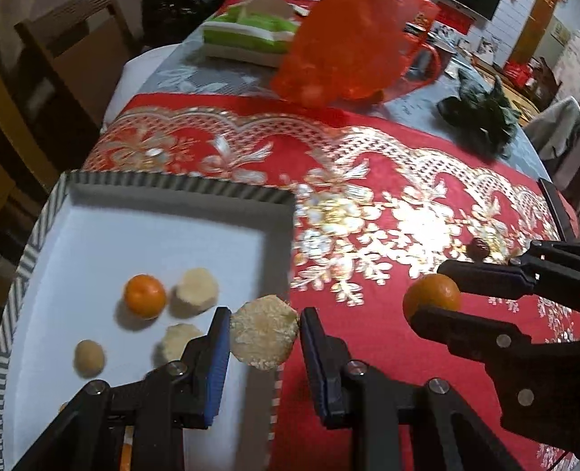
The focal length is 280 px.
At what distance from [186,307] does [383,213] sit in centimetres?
20.1

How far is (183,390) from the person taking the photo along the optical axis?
68 millimetres

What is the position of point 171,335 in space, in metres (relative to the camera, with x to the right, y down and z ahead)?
(-0.077, 0.066, 0.162)

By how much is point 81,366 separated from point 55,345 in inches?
1.76

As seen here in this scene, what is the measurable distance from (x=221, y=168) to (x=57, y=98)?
2.037 ft

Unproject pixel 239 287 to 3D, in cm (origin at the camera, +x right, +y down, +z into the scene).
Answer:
(-3.8, 4.0, 20.7)

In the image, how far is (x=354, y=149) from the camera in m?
0.303

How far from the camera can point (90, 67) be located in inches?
18.86

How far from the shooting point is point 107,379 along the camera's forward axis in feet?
0.501

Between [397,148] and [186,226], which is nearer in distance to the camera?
[186,226]

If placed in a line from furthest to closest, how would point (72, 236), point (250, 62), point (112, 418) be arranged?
point (250, 62) > point (72, 236) > point (112, 418)

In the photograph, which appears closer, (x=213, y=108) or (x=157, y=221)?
(x=157, y=221)

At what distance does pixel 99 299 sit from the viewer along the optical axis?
0.181 m

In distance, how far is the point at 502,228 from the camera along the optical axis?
0.949ft

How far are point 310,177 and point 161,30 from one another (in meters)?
0.815

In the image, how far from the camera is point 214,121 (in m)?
0.297

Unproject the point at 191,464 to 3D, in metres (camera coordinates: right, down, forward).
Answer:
(-0.065, 0.161, 0.135)

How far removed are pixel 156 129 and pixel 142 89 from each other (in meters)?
0.124

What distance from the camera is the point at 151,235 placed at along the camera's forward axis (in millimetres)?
216

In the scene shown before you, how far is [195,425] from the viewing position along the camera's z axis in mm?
61

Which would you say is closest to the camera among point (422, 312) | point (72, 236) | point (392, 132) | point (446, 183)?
point (422, 312)

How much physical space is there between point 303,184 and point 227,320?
0.184 m

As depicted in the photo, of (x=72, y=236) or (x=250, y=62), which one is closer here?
(x=72, y=236)
